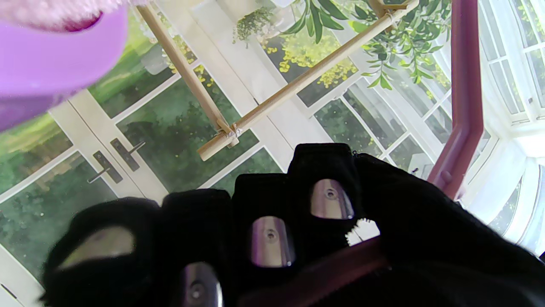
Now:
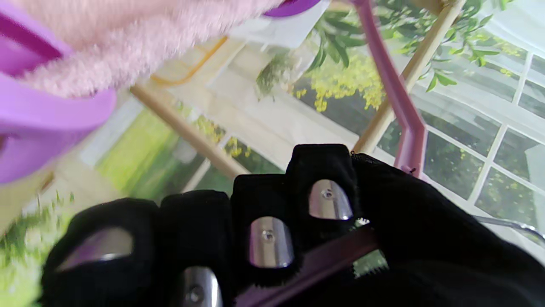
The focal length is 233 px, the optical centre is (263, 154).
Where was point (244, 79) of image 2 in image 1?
[227, 17]
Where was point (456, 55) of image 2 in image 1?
[402, 68]
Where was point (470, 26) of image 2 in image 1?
[423, 49]
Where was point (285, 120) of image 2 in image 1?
[251, 68]
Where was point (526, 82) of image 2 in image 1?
[439, 107]
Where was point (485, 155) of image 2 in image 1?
[385, 148]
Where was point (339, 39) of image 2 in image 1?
[320, 16]
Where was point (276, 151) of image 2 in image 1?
[233, 92]
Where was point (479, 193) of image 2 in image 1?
hidden
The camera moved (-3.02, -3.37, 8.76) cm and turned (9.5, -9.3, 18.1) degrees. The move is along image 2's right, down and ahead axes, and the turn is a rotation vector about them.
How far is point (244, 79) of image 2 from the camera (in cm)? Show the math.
In image 1: (227, 17)
Lens distortion: small
Without the rotation = (227, 17) rotated by (-9.5, 9.3, -18.1) degrees = (235, 77)
Disparity in x = 235 - 244 = -9 px, too small to triangulate
Depth by eye ~ 47.3 cm
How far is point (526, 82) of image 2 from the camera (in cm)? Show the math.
In image 1: (439, 107)
Lens distortion: too large to triangulate
Depth by eye ~ 45.8 cm
